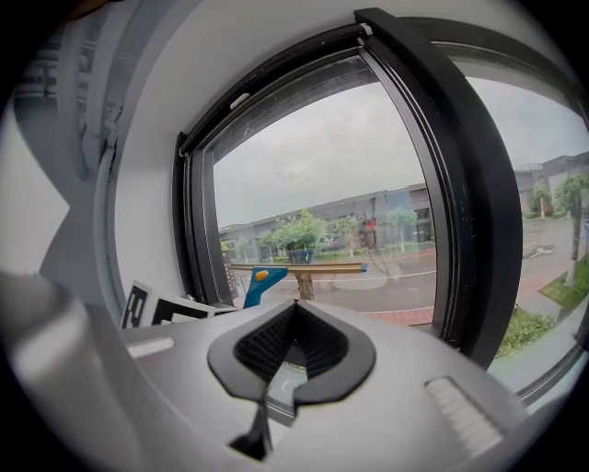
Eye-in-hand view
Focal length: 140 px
estimated depth of point 369,200:
11.1 inches.
deeper object, point 226,298 vs point 405,135:
Point 226,298.
shallower of point 333,203 and point 238,198:
Point 333,203.
lens-to-point 190,222 distance:
19.5 inches.
point 415,304 depth from viewpoint:
9.2 inches.
